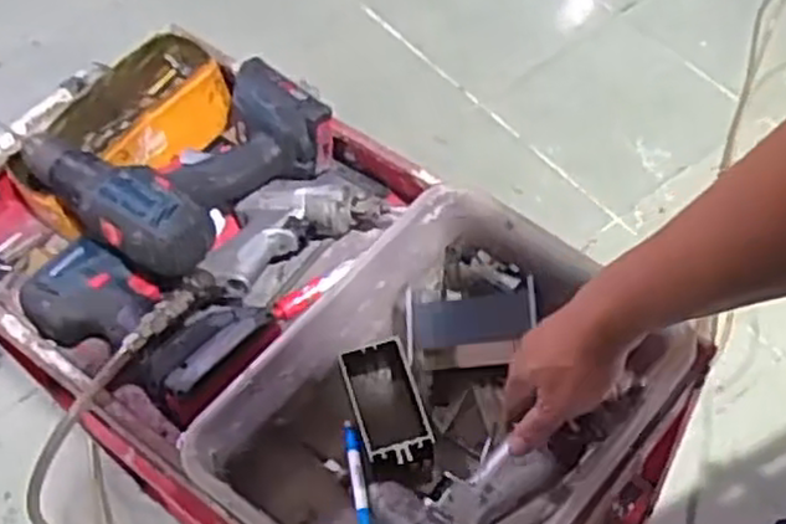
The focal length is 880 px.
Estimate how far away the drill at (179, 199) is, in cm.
80.6
